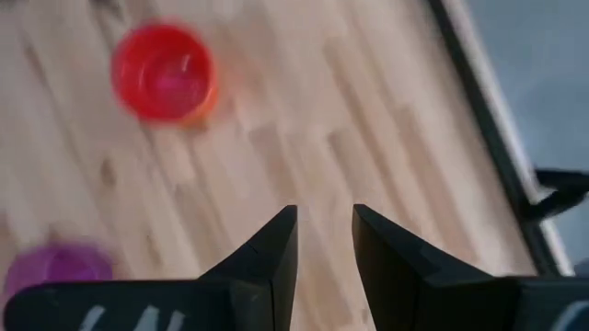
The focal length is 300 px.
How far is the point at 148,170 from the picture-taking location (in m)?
0.404

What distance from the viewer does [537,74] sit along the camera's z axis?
396mm

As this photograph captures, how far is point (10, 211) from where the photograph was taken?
0.407m

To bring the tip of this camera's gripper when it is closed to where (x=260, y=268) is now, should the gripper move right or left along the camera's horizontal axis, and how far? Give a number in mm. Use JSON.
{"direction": "left", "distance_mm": 18}

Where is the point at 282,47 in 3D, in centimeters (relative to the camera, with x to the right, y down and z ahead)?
(-2.2, -16.1, 40.0)

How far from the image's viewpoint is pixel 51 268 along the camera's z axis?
403 mm

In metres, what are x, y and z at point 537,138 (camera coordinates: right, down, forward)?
(0.317, -0.038, 0.392)

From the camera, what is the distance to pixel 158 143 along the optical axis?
40.4 centimetres

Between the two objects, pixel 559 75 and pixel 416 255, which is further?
pixel 559 75

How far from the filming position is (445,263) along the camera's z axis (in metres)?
0.063

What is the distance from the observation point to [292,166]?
0.401 m

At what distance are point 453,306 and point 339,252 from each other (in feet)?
1.200

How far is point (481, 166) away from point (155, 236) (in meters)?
0.451

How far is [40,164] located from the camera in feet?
1.332

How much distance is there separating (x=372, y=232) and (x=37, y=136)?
50.4cm

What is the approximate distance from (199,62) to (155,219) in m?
0.219

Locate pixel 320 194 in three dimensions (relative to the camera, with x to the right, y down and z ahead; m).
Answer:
(0.029, 0.037, 0.401)

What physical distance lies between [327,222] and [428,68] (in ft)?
0.811

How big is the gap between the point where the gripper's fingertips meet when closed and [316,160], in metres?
0.293

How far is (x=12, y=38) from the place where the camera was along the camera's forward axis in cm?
40.6

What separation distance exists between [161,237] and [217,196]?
0.096 m

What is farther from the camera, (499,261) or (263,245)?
(499,261)

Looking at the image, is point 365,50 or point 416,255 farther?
point 365,50

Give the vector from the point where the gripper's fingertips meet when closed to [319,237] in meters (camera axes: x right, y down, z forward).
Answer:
(0.018, 0.077, 0.292)

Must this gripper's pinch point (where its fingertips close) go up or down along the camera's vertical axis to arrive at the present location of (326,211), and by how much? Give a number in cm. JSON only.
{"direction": "down", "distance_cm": 4.1}
